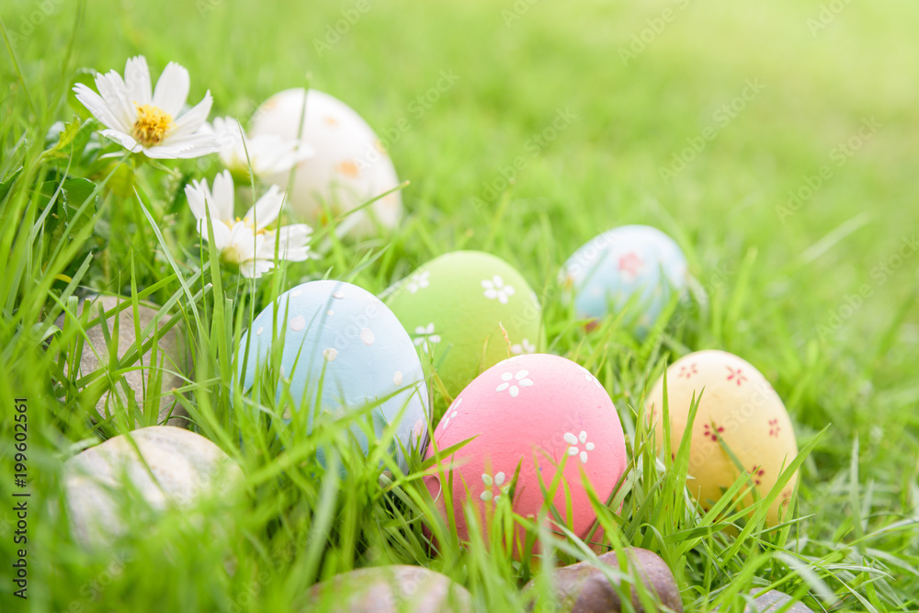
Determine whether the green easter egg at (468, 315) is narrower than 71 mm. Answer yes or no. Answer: yes
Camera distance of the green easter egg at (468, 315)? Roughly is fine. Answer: 235 mm
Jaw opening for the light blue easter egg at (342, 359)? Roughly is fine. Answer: 45 mm
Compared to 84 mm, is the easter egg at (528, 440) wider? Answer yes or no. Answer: no
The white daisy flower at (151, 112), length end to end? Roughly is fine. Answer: 37 mm
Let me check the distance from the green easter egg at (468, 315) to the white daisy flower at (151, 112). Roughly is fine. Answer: 95 mm
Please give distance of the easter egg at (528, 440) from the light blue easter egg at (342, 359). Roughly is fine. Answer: 46 mm
